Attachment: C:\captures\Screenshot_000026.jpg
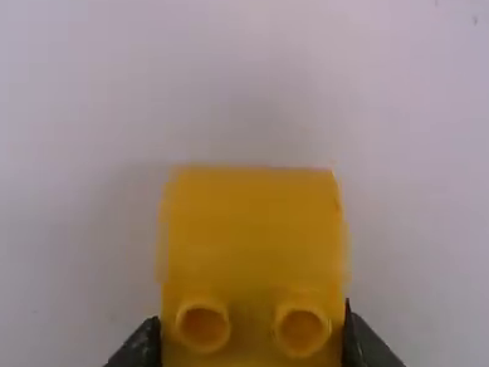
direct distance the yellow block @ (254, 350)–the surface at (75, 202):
49 mm
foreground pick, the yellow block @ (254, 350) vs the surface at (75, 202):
the yellow block @ (254, 350)
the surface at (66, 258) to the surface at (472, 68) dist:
93 mm
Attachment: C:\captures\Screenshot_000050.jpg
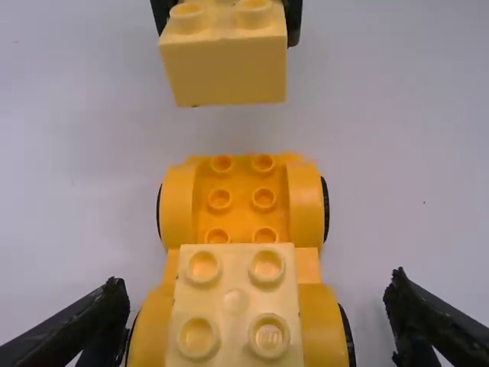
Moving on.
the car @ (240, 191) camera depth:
112 mm
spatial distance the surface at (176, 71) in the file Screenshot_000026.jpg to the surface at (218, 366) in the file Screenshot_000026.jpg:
57 mm
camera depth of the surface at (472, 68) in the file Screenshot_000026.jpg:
97 mm
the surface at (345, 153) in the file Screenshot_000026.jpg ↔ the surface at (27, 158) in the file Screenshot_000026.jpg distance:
66 mm
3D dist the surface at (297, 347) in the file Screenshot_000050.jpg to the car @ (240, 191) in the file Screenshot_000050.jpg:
58 mm
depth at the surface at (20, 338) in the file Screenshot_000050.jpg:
60 mm
